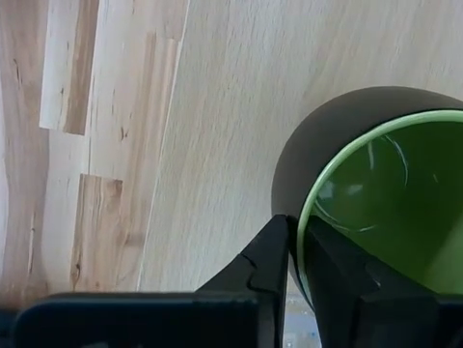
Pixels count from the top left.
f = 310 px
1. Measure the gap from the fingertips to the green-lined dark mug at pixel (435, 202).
80 mm
